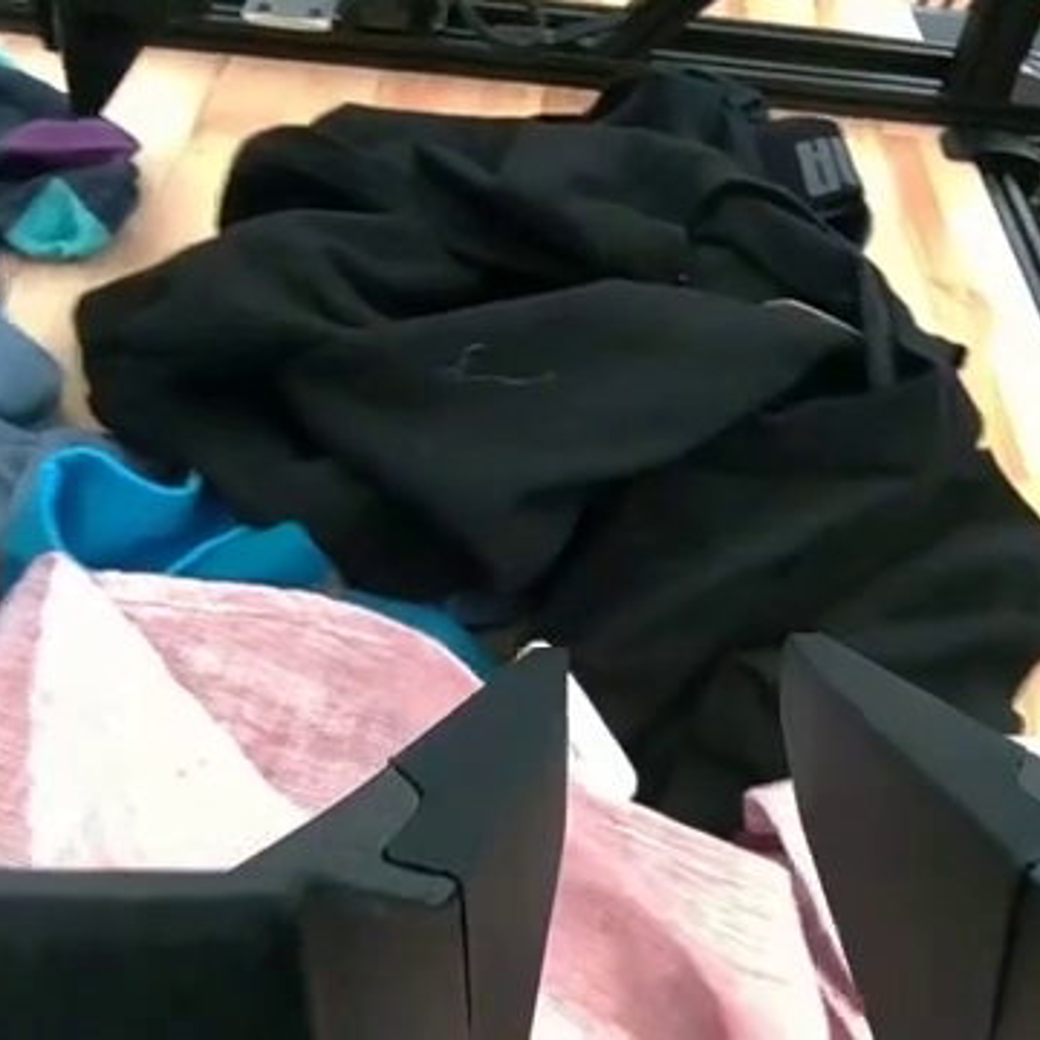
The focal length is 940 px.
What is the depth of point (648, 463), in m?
0.267
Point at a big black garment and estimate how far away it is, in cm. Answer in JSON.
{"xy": [524, 351], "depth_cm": 28.1}
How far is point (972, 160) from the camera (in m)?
0.574
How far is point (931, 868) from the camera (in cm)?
7.0
